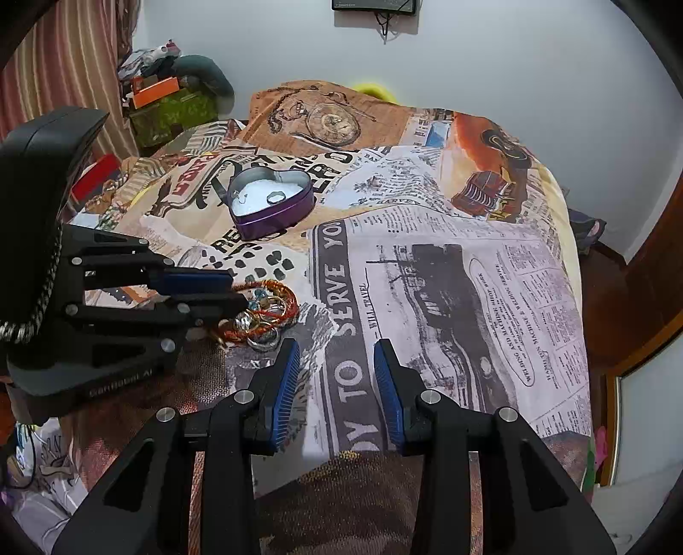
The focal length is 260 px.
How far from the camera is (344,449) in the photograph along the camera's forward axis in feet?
0.333

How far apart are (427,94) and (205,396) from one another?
144.8 cm

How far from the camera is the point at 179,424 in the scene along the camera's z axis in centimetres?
6.1

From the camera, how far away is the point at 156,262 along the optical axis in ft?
0.439

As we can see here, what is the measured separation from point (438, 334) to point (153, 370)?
6.66 inches

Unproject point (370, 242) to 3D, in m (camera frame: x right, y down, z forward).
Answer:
(0.031, -0.034, 0.218)

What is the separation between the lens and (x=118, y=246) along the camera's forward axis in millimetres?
119

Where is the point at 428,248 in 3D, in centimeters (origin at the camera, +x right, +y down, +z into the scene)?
(8.5, -3.0, 22.3)

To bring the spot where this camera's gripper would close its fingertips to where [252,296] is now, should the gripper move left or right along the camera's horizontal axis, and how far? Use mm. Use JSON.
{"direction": "left", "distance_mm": 56}

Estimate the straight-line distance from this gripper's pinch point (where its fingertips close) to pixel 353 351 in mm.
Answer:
27

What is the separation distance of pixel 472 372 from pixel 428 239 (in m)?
0.126

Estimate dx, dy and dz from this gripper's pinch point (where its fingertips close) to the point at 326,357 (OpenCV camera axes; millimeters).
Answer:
(-5, 7, 21)

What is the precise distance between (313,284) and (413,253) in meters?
0.093

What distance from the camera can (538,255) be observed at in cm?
24.6

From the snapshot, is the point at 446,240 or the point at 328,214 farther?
the point at 328,214

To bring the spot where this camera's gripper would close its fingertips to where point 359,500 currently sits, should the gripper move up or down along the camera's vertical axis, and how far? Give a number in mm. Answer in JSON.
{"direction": "down", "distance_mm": 58}

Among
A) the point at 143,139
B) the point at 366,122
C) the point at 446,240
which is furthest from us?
the point at 143,139

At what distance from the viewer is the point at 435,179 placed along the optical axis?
35.2 cm

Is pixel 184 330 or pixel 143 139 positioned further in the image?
pixel 143 139

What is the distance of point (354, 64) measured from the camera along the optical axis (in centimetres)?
100.6

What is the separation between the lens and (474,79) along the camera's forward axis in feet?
2.767

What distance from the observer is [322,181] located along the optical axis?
32.4 cm

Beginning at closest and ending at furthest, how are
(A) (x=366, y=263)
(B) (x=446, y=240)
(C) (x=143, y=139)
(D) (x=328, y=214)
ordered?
(A) (x=366, y=263) → (B) (x=446, y=240) → (D) (x=328, y=214) → (C) (x=143, y=139)

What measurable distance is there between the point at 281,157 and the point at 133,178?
0.669 metres

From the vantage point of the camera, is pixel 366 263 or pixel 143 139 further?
pixel 143 139

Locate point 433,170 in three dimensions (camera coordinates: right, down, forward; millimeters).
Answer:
(159, -177, 368)

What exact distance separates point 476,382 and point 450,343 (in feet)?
0.112
